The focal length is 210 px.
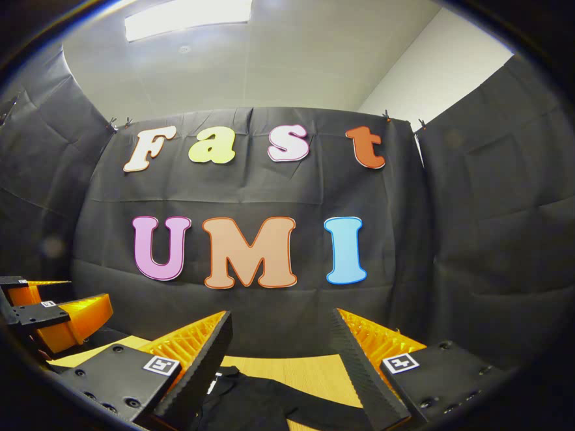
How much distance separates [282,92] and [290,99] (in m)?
0.154

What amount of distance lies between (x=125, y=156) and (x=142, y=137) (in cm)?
15.9

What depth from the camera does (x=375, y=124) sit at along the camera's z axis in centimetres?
112.7

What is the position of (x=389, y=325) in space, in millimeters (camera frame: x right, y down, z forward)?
(448, 515, 728)

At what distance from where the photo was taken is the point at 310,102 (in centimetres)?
224.7

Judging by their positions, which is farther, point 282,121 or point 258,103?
point 258,103

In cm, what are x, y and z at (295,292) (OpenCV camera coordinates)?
(3.2, 32.2, 75.1)

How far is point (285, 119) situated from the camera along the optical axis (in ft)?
3.449

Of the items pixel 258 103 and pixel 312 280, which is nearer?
pixel 312 280

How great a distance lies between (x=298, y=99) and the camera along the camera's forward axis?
2176 mm

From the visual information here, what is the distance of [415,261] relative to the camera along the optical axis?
838 mm

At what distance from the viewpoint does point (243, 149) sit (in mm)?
961

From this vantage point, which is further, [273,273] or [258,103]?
[258,103]

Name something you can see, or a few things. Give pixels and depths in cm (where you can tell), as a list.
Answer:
- garment (249, 413)
- bare table (288, 369): 58.0 cm

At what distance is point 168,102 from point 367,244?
2432 mm

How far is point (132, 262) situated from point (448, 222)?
1487 mm

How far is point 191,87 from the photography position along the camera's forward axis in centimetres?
168.5

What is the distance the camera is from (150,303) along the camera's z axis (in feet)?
2.202
